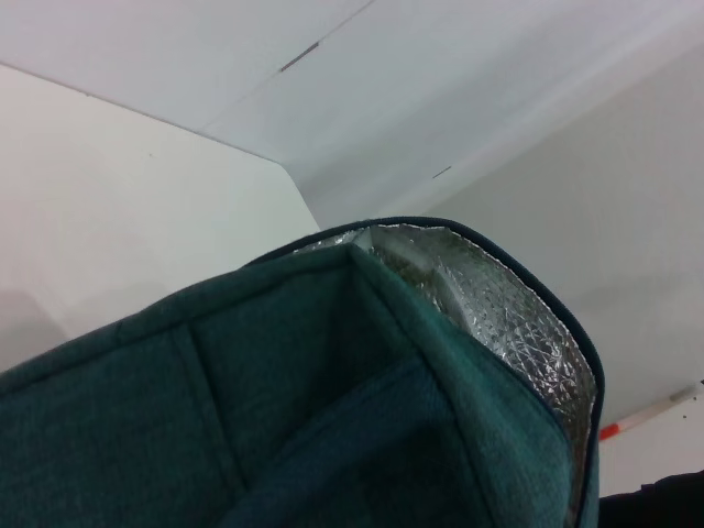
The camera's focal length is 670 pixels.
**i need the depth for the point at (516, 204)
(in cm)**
146.0 cm

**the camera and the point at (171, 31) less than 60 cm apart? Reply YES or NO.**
YES

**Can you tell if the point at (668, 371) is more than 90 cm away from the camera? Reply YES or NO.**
YES

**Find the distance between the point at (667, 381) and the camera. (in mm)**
1472 mm

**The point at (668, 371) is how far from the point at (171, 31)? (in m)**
1.350 m

